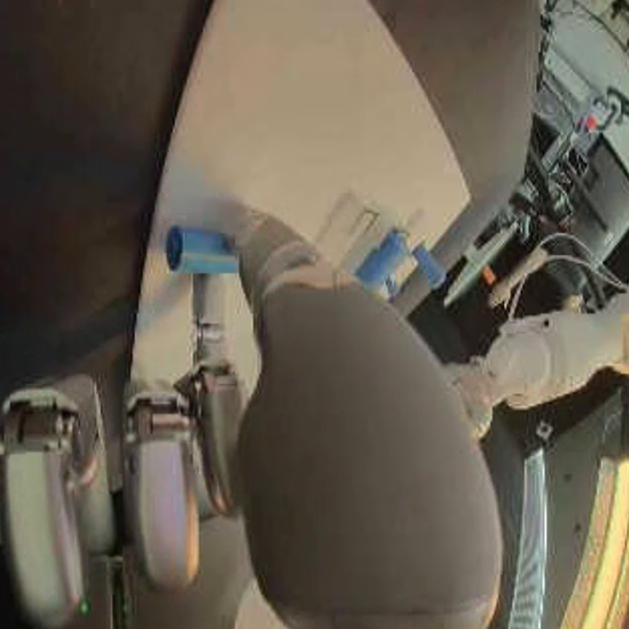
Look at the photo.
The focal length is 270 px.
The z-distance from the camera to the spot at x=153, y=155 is 7.8 centimeters.
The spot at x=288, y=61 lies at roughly 8.4 centimeters from the camera.
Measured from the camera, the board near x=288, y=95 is 9.4 centimeters away.
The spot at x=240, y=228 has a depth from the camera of 12.2 centimeters.
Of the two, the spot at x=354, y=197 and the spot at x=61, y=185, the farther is the spot at x=354, y=197.
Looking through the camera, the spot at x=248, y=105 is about 8.6 centimeters away.
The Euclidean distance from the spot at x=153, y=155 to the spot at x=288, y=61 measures 5.5 centimeters.
